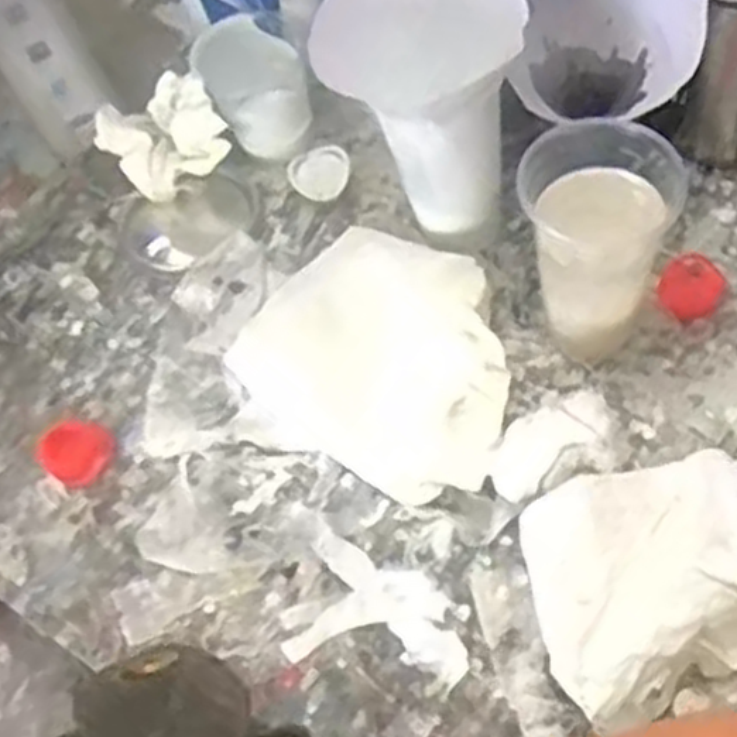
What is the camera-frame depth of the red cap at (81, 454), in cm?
65.7
